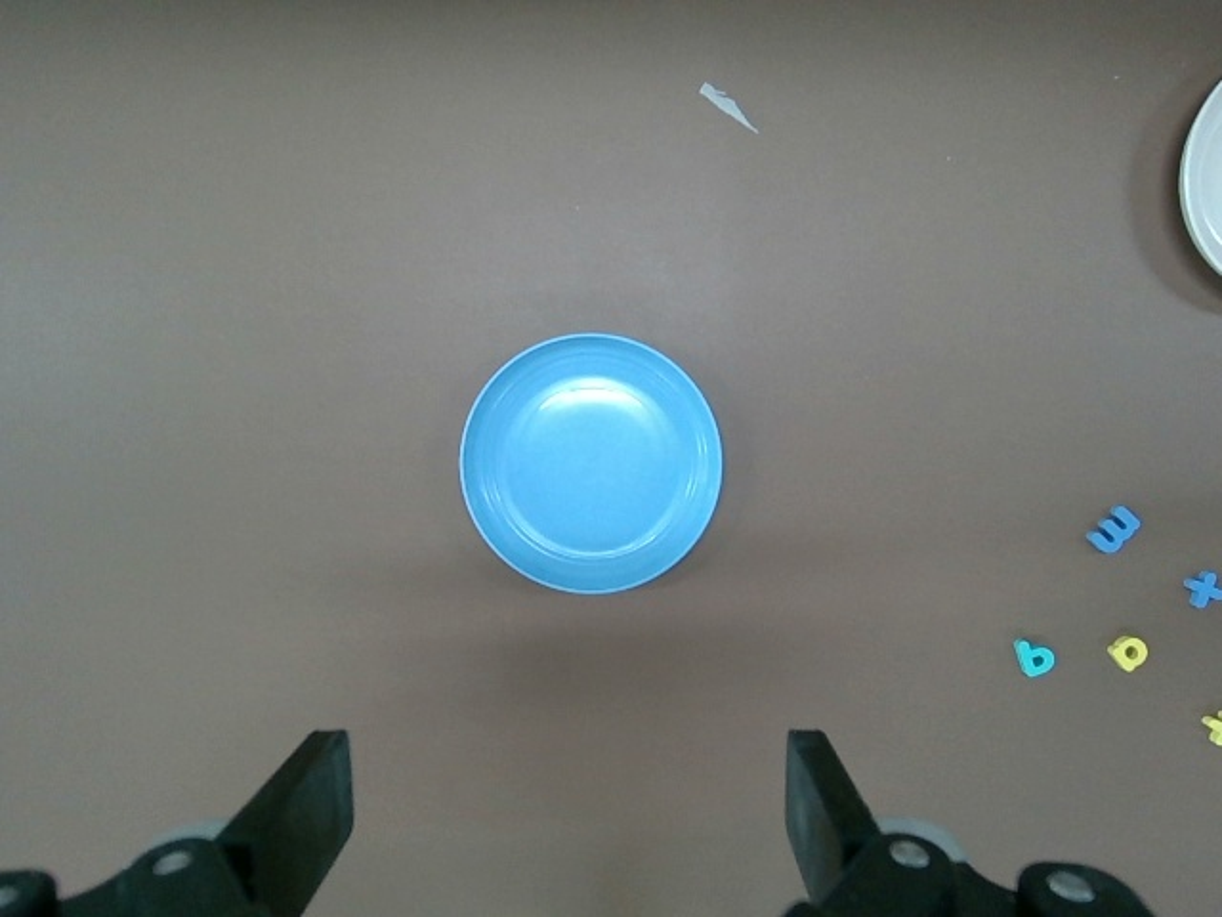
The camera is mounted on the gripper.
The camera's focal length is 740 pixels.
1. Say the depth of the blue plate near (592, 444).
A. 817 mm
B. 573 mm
B.
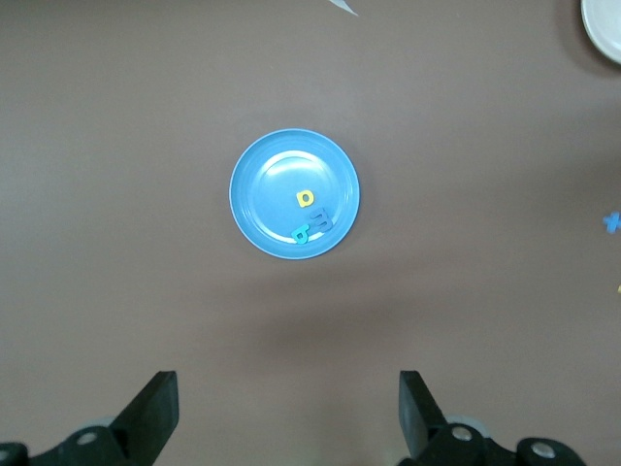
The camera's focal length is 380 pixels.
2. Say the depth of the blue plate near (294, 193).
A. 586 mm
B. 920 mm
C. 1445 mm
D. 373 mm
A.
